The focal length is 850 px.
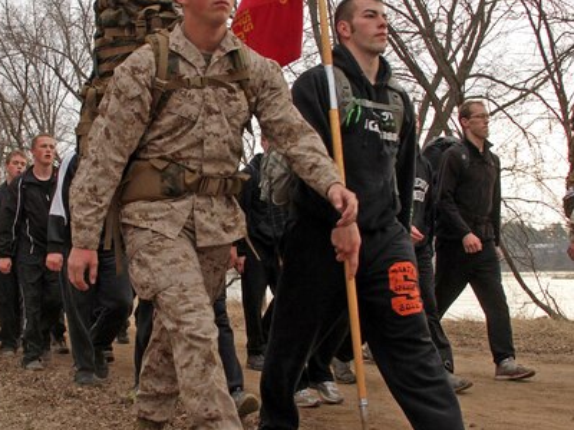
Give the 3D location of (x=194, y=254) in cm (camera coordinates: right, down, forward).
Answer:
(-40, 17, 370)

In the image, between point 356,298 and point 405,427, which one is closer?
point 356,298

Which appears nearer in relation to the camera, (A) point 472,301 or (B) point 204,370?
(B) point 204,370

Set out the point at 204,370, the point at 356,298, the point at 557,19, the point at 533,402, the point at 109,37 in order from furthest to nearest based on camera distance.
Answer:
the point at 557,19 > the point at 533,402 > the point at 109,37 > the point at 356,298 > the point at 204,370

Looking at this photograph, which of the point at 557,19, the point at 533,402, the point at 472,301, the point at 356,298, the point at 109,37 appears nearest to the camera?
the point at 356,298

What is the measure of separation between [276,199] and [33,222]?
16.6 feet

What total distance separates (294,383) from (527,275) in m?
15.1

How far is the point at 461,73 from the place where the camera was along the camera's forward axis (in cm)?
1636

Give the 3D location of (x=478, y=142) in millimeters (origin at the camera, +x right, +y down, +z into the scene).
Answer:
(1702, -646, 7871)

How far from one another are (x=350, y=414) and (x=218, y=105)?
3.06 metres

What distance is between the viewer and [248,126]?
4.05m

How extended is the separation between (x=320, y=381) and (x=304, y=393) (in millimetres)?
257

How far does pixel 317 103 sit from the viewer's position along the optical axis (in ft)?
14.2

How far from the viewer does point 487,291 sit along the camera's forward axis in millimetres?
7649

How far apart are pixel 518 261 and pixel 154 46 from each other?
14899mm

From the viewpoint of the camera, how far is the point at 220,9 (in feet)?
12.4

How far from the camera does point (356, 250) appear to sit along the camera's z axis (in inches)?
150

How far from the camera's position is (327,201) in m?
3.98

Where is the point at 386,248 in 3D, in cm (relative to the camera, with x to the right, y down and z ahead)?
(46, 16, 406)

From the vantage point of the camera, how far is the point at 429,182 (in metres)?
7.73

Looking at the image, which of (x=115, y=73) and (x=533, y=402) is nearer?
(x=115, y=73)

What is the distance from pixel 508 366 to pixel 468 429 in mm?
2290

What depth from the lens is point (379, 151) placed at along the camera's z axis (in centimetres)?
432
